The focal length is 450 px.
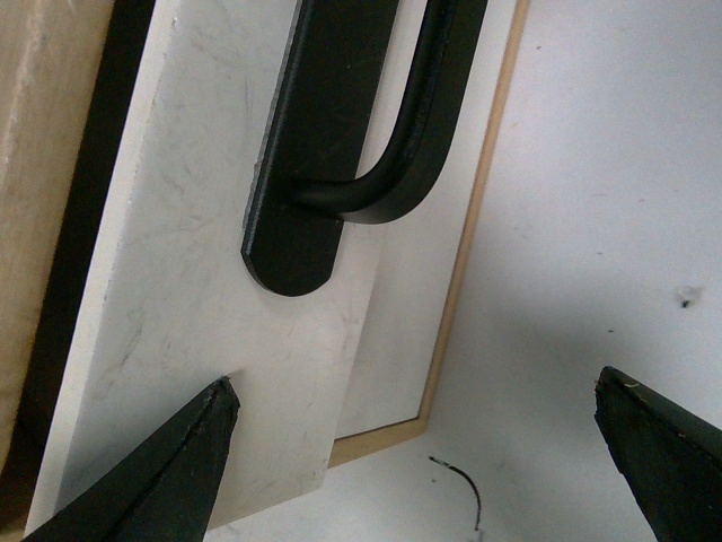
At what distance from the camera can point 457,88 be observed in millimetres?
80

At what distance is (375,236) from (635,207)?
5.90 inches

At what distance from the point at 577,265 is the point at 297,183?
17.3 centimetres

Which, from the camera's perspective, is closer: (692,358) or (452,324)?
(692,358)

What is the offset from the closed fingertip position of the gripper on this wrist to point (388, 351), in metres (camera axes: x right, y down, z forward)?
(0.004, 0.012, 0.104)

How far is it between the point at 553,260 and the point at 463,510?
14.0 cm

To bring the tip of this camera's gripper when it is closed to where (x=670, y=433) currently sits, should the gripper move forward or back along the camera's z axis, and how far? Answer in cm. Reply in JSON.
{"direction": "back", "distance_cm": 2.3}

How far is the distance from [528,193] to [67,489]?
230 mm

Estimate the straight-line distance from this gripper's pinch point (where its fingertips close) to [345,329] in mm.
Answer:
31

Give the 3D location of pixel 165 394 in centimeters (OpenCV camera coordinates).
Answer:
(-4.0, 2.4, 9.1)

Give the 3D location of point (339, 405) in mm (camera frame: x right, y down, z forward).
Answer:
(-6, 38, 134)

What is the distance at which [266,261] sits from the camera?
0.325ft

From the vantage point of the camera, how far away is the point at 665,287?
0.654ft

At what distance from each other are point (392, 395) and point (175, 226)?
15.4 cm

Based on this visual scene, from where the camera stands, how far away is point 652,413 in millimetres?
82

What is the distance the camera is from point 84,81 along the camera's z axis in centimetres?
8.5

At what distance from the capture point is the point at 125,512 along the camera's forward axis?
64 millimetres

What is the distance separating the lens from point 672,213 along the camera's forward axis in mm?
201

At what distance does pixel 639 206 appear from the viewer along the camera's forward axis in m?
0.209

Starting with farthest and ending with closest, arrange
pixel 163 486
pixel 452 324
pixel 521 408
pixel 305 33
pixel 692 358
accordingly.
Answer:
pixel 452 324 → pixel 521 408 → pixel 692 358 → pixel 305 33 → pixel 163 486

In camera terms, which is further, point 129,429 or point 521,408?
point 521,408

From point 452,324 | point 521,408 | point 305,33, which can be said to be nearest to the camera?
point 305,33

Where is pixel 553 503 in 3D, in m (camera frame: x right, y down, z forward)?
(0.092, 0.107, 0.213)

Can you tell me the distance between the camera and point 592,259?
0.715 feet

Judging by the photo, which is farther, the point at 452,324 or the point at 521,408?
the point at 452,324

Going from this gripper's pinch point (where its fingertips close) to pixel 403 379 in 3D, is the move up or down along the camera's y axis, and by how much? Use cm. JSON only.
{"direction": "down", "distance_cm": 2.9}

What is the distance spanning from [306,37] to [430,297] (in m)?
0.153
